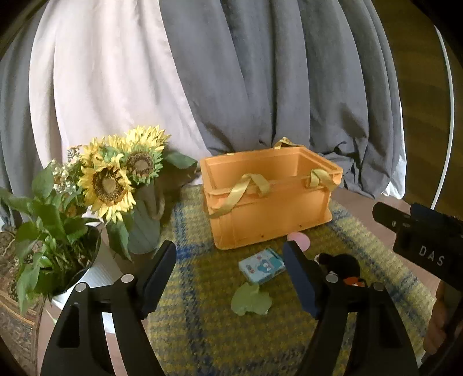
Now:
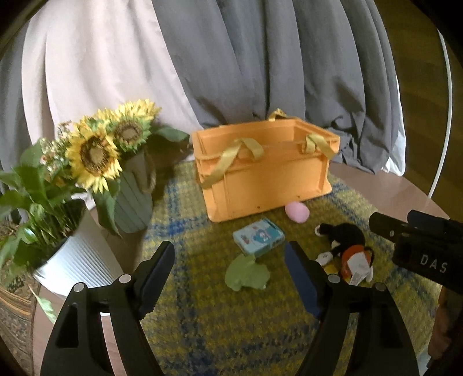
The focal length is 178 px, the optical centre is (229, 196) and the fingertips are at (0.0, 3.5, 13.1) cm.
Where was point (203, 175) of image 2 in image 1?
[212, 208]
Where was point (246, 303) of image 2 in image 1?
[250, 326]
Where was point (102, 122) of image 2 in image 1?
[115, 154]
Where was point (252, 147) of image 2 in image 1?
[259, 183]
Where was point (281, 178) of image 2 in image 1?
[285, 209]
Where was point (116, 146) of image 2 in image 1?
[129, 179]
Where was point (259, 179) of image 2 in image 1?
[264, 211]
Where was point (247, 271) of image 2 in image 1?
[251, 298]
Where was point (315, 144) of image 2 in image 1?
[318, 178]
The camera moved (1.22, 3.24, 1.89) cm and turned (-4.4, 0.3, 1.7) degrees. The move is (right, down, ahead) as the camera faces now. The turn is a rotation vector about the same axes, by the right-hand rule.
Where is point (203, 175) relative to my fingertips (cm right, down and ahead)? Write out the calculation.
In image 1: (212, 208)
Lens distortion: small
Corrected for the turn = (212, 208) rotated by (4.4, -0.3, -1.7) degrees = (211, 195)
Shift in y = 195 − 175 = 20 px
Pixels from centre = 195 − 196 = -1 px
Depth = (focal length × move down − pixels from centre × move ahead) ÷ shift = (178 × 3.24 − (-1) × 1.89) ÷ 20 = (576.72 − (-1.89)) ÷ 20 = 578.61 ÷ 20 = 28.9 cm
Right of the camera = (x − centre x) × depth ÷ focal length = (203 − 229) × 28.9 ÷ 178 = -4.2 cm
Down from the camera = (y − centre y) × depth ÷ focal length = (175 − 196) × 28.9 ÷ 178 = -3.4 cm
From the fingertips = (right, down, depth) − fingertips = (-4.2, -3.4, 28.9) − (0.0, 3.5, 13.1) = (-4.2, -6.9, 15.8) cm
Between the fingers? no
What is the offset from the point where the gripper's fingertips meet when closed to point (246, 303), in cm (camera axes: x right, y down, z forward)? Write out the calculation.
In image 1: (250, 326)
Lens distortion: too large to triangulate
Depth by eye ≈ 20.8 cm
Right of the camera ≈ 2.4 cm
Down from the camera ≈ 14.4 cm
From the fingertips = (right, down, depth) − fingertips = (2.4, 14.4, 20.8) − (0.0, 3.5, 13.1) = (2.4, 10.9, 7.7) cm
Between the fingers? no
